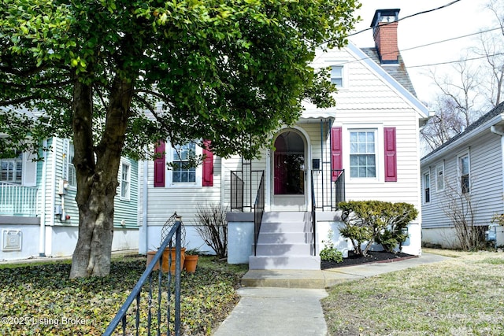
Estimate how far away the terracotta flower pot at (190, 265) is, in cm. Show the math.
Endpoints: (191, 254), (191, 273)
True size ≈ 32.4 cm
Size in the image = 273 − 254 = 19 px
Focal length ≈ 430 px
Distance = focal length × true size / size in the image = 430 × 32.4 / 19 = 733.3 cm
